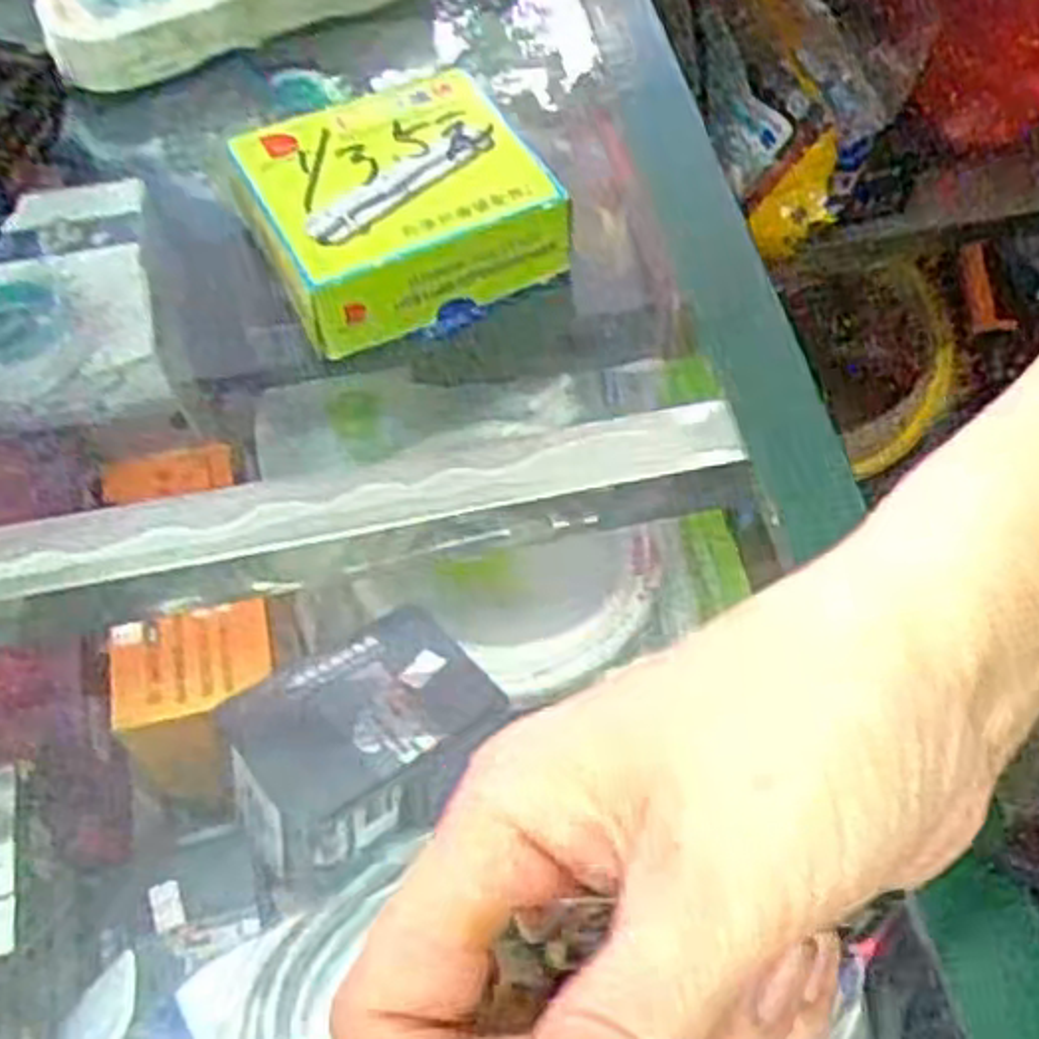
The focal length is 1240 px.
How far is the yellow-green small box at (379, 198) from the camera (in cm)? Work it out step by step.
Endpoints: (266, 257), (536, 154)
Real size ≈ 11.1 cm
Apparent size = √((536 - 266)² + (257 - 154)²) = 289 px
Depth = focal length × real size / apparent size = 1240 × 11.1 / 289 = 47.6 cm
